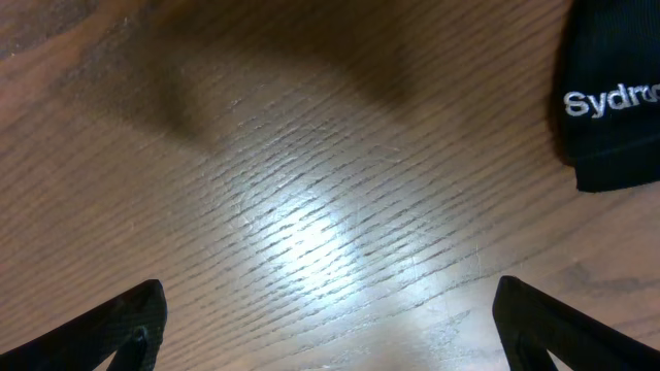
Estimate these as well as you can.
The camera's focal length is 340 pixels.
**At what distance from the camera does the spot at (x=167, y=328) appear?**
167 mm

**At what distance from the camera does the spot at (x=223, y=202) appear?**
141 mm

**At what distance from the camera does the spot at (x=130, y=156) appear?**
132 mm

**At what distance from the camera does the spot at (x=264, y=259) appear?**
152 mm

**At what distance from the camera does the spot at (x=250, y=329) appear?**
168 mm

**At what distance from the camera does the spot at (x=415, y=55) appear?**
119 mm

